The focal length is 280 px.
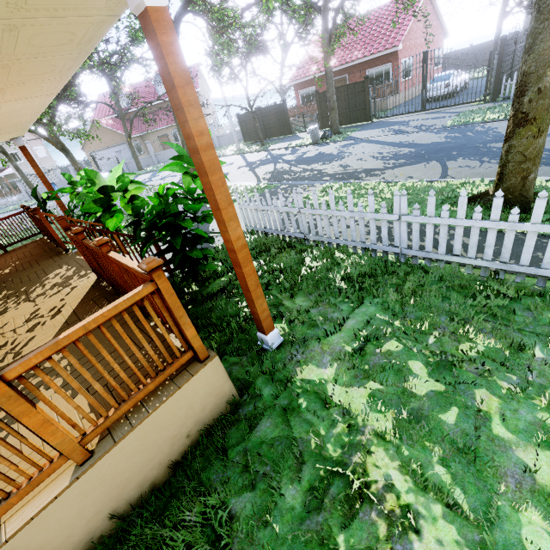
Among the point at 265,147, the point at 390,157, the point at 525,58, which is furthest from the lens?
the point at 265,147

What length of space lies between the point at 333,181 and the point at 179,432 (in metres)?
9.26

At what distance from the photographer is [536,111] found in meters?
4.36

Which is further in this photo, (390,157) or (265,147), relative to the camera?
(265,147)

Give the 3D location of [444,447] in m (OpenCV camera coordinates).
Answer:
(1.37, 1.39, 2.22)

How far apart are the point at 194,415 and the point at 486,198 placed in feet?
21.1

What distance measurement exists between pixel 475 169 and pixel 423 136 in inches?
227

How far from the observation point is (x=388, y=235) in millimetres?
5445

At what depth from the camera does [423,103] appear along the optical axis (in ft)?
52.7

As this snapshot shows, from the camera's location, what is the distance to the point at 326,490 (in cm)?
215

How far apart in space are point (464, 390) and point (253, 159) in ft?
59.9

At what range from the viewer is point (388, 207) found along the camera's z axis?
6.52 metres

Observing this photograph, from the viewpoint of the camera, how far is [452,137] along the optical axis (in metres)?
10.7

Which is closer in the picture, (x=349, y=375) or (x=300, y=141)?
(x=349, y=375)

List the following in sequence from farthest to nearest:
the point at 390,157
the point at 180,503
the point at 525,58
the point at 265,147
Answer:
the point at 265,147 > the point at 390,157 > the point at 525,58 > the point at 180,503

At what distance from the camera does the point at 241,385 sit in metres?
3.07

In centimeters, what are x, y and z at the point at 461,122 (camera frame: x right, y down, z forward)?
(841, -686, 1237)

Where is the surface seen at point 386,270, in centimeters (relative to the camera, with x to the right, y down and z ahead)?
(176, -7, 436)

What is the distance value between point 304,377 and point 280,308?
4.35ft

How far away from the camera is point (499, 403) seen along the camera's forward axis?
2.40 meters

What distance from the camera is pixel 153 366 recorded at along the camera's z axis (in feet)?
8.87

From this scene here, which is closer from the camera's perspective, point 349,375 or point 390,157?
point 349,375

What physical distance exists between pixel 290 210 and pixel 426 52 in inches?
628
